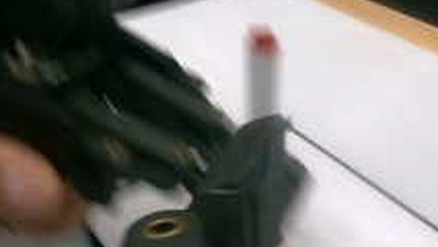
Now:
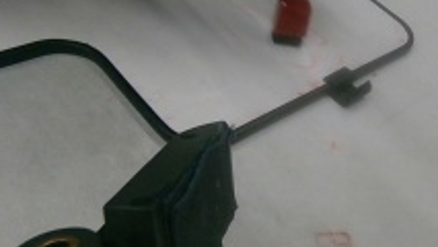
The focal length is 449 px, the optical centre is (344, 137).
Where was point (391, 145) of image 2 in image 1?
out of view
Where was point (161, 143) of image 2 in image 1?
out of view
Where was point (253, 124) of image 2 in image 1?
out of view
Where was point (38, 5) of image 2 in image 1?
out of view
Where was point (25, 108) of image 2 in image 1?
out of view
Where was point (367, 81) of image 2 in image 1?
out of view
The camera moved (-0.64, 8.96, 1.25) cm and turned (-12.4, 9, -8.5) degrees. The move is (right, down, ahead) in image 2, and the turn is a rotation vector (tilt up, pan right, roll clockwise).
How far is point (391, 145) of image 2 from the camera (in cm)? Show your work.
Match in image 1: out of view, so can't triangulate
Depth ≈ 21.5 cm
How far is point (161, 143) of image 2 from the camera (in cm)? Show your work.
Match in image 1: out of view, so can't triangulate
Depth ≈ 17.9 cm
